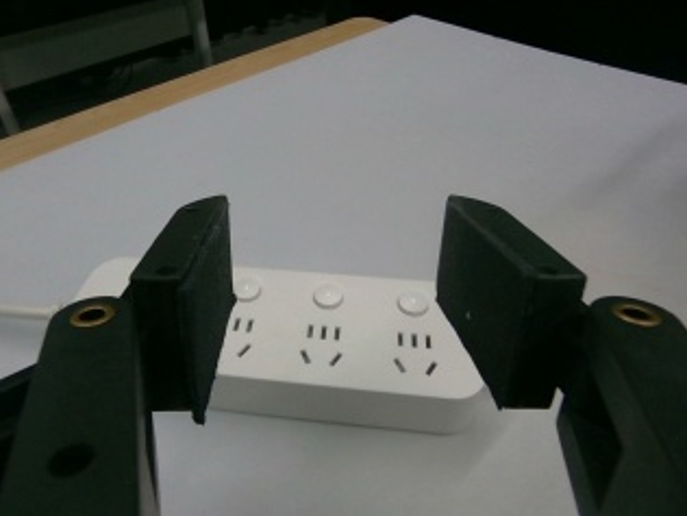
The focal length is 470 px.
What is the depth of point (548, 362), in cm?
8.4
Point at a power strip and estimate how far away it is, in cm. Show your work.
Position in the image: (344, 353)
Opposite edges: (343, 423), (358, 278)
Size in pixels = √((358 − 343)² + (423 − 278)²) = 146 px
Real size ≈ 7.2 cm
Distance from the camera = focal length × real size / size in pixels = 470 × 7.2 / 146 = 23.2 cm
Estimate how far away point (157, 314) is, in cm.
7.9
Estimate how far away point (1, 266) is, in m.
0.31
